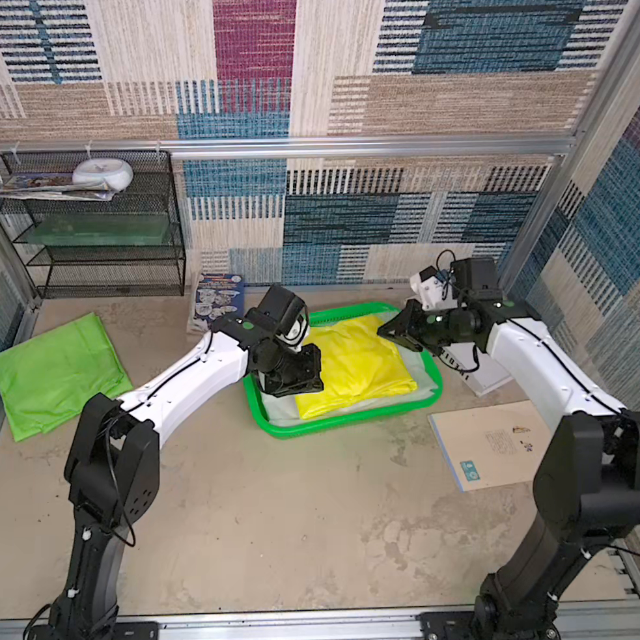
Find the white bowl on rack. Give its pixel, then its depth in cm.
(115, 174), 90.1 cm
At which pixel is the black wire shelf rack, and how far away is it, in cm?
(98, 223), 108.4 cm
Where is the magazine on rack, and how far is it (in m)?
(31, 185), 0.939 m
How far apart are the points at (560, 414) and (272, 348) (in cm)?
34.9
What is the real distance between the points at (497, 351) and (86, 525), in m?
0.549
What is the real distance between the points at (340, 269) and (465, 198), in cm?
31.9
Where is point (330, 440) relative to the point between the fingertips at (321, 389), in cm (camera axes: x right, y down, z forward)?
3.0, 10.9, 9.0
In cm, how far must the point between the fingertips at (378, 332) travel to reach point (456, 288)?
18.2
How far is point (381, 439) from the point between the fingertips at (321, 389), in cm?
19.5
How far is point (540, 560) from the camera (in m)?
0.580
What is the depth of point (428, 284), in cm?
85.0
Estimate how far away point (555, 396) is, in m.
0.535
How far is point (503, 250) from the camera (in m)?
1.194
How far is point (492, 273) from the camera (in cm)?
72.4
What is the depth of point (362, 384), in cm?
92.8
